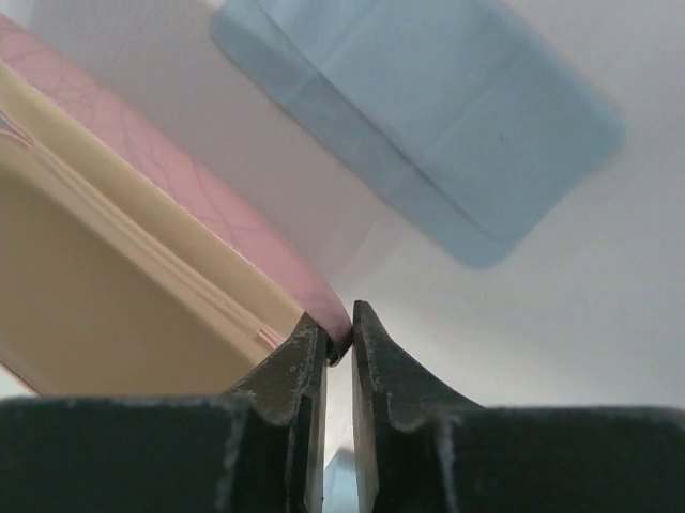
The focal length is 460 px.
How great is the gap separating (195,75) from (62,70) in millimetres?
51

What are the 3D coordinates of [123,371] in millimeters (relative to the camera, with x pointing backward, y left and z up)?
(-171, 82, -43)

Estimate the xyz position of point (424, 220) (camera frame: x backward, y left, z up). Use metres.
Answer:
(-0.171, -0.030, 0.013)

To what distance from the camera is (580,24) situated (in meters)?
0.157

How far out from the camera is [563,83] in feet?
0.527

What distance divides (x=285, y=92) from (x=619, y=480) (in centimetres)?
16.1

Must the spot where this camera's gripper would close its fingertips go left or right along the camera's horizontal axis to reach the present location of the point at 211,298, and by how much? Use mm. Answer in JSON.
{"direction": "left", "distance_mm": 48}

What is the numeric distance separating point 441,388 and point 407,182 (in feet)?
0.334

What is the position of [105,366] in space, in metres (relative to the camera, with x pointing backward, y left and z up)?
(-0.171, 0.088, -0.041)

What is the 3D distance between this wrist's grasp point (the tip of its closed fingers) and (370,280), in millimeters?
30

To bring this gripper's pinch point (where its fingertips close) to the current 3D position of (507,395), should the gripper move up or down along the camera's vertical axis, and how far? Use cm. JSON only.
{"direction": "down", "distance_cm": 3.8}

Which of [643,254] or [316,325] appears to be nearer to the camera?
[316,325]

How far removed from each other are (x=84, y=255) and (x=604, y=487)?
0.185 meters

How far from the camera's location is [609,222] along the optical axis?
0.167 m

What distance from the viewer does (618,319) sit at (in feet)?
0.566

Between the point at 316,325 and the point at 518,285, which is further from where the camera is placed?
the point at 518,285

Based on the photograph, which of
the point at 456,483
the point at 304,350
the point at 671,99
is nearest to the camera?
the point at 456,483

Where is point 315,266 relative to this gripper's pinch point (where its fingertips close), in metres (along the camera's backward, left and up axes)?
(-0.027, 0.010, 0.013)

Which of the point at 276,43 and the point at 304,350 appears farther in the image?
the point at 276,43

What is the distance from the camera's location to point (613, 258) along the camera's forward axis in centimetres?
16.9

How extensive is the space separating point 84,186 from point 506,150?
0.509ft

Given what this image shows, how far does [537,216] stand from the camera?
168 mm

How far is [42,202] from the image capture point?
175mm

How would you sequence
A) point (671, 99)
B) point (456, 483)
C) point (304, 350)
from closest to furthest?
point (456, 483)
point (304, 350)
point (671, 99)

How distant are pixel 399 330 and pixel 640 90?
12.2 cm

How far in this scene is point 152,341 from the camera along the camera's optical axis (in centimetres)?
17.3

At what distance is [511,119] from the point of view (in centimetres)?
16.3
